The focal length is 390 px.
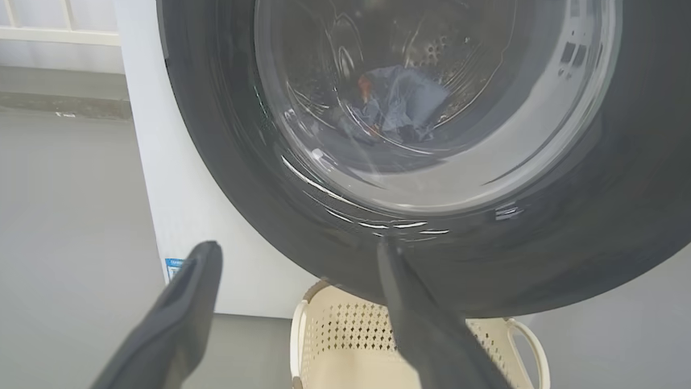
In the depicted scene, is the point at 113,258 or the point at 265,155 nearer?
the point at 265,155

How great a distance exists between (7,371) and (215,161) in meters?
0.461

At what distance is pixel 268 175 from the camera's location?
1.521 ft

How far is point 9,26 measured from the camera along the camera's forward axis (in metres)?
1.183

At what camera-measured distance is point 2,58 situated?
1.290 meters

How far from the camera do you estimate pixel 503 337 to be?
0.552 meters

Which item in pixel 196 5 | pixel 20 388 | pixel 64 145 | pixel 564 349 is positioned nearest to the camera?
pixel 196 5

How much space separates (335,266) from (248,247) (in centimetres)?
17.2

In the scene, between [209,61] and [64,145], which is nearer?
[209,61]

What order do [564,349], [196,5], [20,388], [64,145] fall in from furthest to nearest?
[64,145] > [564,349] > [20,388] > [196,5]

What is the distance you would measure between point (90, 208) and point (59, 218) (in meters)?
0.068

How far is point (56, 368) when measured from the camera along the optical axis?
1.755 ft

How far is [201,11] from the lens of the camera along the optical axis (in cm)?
37.5

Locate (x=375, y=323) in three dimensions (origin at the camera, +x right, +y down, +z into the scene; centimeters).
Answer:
(4.9, 20.5, 62.1)

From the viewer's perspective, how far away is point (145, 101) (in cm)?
44.5

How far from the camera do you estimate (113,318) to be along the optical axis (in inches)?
24.60

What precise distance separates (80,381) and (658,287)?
44.13 inches

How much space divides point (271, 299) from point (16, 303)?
452 millimetres

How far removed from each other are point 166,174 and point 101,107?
3.180ft

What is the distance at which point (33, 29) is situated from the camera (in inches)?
46.88

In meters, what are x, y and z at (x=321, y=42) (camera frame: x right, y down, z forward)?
(-0.025, -0.166, 0.433)

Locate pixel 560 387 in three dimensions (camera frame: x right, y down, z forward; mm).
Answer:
(343, 309, 635)

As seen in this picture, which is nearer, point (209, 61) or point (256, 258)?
point (209, 61)
